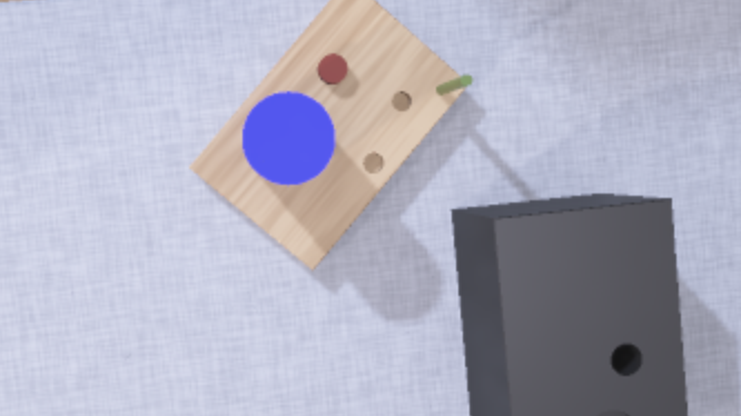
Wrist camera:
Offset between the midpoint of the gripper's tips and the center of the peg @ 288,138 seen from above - 6.4 cm
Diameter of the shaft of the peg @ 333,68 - 1.2 cm
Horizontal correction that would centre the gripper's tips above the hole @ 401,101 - 9.8 cm
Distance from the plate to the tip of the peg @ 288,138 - 5.3 cm
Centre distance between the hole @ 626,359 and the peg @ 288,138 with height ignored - 14.9 cm
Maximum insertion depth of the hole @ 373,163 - 0.6 cm
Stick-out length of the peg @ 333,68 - 0.7 cm
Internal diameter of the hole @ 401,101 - 0.8 cm
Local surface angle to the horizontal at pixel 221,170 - 0°
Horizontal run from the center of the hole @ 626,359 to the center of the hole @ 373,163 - 11.4 cm
